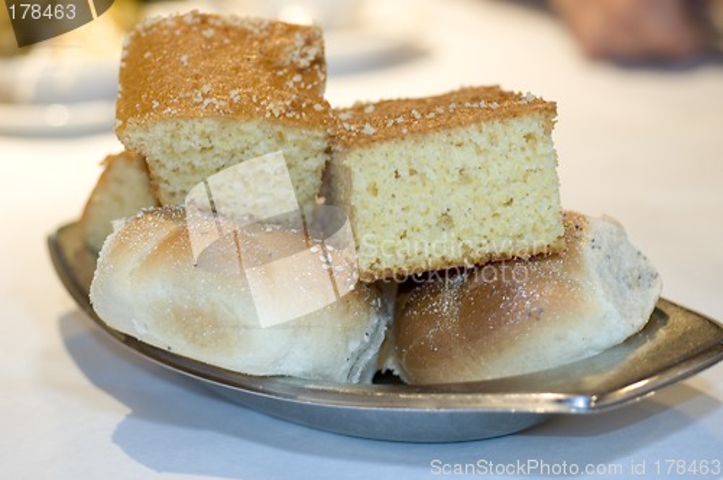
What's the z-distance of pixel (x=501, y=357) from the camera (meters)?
0.397 meters
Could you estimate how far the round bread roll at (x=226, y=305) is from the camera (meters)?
0.397 meters
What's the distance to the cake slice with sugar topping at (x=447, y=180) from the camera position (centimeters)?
41.5 centimeters
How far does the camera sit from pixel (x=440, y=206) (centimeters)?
41.7 centimeters
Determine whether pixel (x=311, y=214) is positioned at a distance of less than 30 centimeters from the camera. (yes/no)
No
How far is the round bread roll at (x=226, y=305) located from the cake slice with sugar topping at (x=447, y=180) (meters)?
0.076 meters
